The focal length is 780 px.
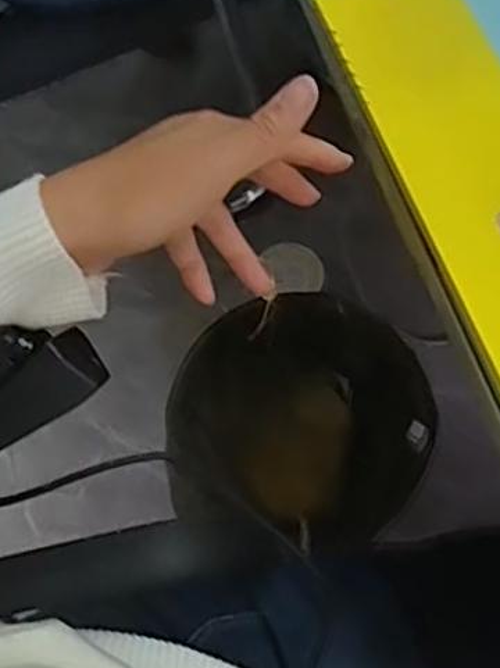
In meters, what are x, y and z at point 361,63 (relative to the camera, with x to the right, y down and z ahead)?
(0.063, -0.152, 0.429)

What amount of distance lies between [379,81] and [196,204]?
172 mm

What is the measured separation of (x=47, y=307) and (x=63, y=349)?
0.020 metres

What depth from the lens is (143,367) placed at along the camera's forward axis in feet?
3.936

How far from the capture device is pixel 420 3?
447 mm

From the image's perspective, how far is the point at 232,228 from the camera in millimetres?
388

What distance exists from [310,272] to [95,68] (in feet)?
1.304

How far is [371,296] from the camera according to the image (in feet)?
3.764

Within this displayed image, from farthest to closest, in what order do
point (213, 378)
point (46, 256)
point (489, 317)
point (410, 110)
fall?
1. point (213, 378)
2. point (410, 110)
3. point (489, 317)
4. point (46, 256)

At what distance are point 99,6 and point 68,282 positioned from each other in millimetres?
640

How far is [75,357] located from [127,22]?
0.658 meters

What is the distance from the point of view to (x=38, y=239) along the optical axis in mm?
295

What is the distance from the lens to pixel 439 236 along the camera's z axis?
0.388 metres

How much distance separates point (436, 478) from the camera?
0.843m

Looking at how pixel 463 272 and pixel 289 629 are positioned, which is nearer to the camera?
pixel 463 272

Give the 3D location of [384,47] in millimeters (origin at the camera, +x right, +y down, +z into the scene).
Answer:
(76, -162, 432)

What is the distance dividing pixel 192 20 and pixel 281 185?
0.567 metres

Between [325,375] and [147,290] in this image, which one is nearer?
[325,375]

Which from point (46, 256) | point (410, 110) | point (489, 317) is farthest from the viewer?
point (410, 110)

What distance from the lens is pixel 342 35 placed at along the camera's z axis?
0.436 metres

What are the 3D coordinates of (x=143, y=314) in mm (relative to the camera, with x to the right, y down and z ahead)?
(-171, -32, 1247)

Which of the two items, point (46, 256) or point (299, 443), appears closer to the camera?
point (46, 256)

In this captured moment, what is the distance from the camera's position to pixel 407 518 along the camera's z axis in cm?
86.3
